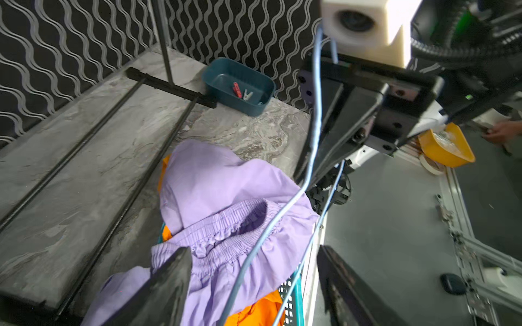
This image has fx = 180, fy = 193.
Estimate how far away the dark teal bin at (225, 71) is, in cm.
64.0
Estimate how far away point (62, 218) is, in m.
0.39
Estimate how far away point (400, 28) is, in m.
0.11
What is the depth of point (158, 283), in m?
0.07
